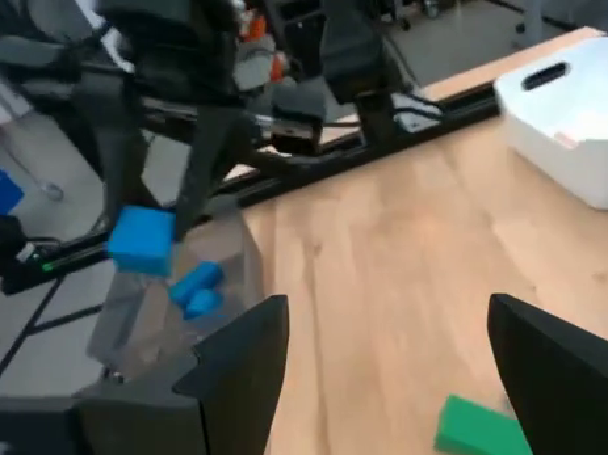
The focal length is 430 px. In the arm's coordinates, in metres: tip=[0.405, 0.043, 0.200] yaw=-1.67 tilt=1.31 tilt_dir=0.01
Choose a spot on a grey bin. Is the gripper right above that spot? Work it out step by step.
Grey bin: pixel (158, 336)
Spot straight below the gripper: below the picture
Error right in the picture ~ -0.220 m
Error up in the picture ~ 0.149 m
Picture right, in the arm's axes = (cos(yaw), sin(yaw)) = (cos(-1.67), sin(-1.67)) = (-0.099, -0.995)
Picture up, in the arm's axes = (-sin(yaw), cos(yaw)) = (0.995, -0.099)
Move = error right * picture right + error up * picture up = -0.220 * (-0.099, -0.995) + 0.149 * (0.995, -0.099) = (0.170, 0.204) m
Target = tip + move = (0.405, 0.043) + (0.170, 0.204) = (0.575, 0.247) m
Length of the move = sqrt(0.170**2 + 0.204**2) = 0.266 m
Lined up (within 0.02 m)? 0.266 >= 0.02, so no
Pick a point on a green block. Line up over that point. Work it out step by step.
Green block: pixel (479, 434)
Spot straight below the gripper: below the picture
Error right in the picture ~ 0.005 m
Error up in the picture ~ 0.061 m
Picture right, in the arm's axes = (cos(yaw), sin(yaw)) = (cos(-1.67), sin(-1.67)) = (-0.099, -0.995)
Picture up, in the arm's axes = (-sin(yaw), cos(yaw)) = (0.995, -0.099)
Move = error right * picture right + error up * picture up = 0.005 * (-0.099, -0.995) + 0.061 * (0.995, -0.099) = (0.060, -0.011) m
Target = tip + move = (0.405, 0.043) + (0.060, -0.011) = (0.465, 0.032) m
Length of the move = sqrt(0.060**2 + (-0.011)**2) = 0.061 m
Lined up before the move (within 0.02 m)? 0.061 >= 0.02, so no
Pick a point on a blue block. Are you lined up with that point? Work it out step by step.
Blue block: pixel (141, 236)
Spot straight below the gripper: below the picture
Error right in the picture ~ -0.134 m
Error up in the picture ~ 0.108 m
Picture right, in the arm's axes = (cos(yaw), sin(yaw)) = (cos(-1.67), sin(-1.67)) = (-0.099, -0.995)
Picture up, in the arm's axes = (-sin(yaw), cos(yaw)) = (0.995, -0.099)
Move = error right * picture right + error up * picture up = -0.134 * (-0.099, -0.995) + 0.108 * (0.995, -0.099) = (0.121, 0.123) m
Target = tip + move = (0.405, 0.043) + (0.121, 0.123) = (0.526, 0.166) m
Length of the move = sqrt(0.121**2 + 0.123**2) = 0.173 m
Lined up (within 0.02 m)? 0.173 >= 0.02, so no
